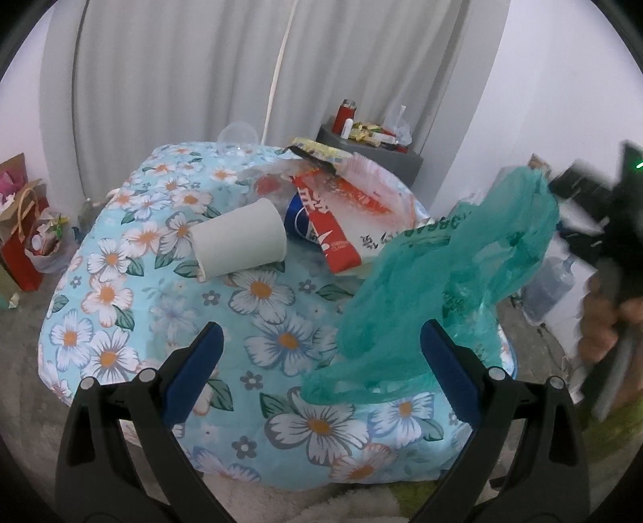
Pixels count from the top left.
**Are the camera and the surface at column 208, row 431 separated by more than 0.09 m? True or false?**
true

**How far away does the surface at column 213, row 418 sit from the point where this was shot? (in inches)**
approx. 5.4 in

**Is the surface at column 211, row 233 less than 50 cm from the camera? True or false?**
true

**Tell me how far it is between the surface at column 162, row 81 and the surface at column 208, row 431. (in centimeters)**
approx. 125.5 cm

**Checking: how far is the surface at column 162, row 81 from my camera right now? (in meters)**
approx. 0.719 m

